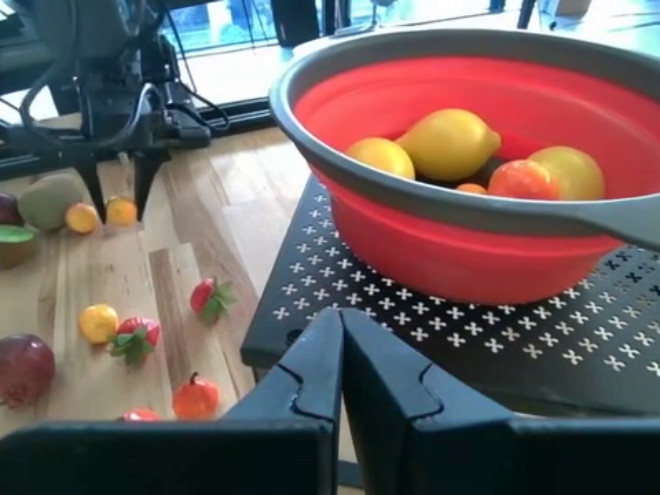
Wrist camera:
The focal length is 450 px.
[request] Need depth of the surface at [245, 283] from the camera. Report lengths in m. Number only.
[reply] 0.414
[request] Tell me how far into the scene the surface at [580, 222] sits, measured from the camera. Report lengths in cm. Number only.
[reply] 13.3
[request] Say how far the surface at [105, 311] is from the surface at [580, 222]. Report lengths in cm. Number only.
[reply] 34.6
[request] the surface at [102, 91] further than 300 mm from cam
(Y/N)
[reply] Y
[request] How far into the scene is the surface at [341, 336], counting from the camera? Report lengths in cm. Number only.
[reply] 8.8
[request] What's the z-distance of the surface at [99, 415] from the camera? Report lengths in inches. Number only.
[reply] 12.2
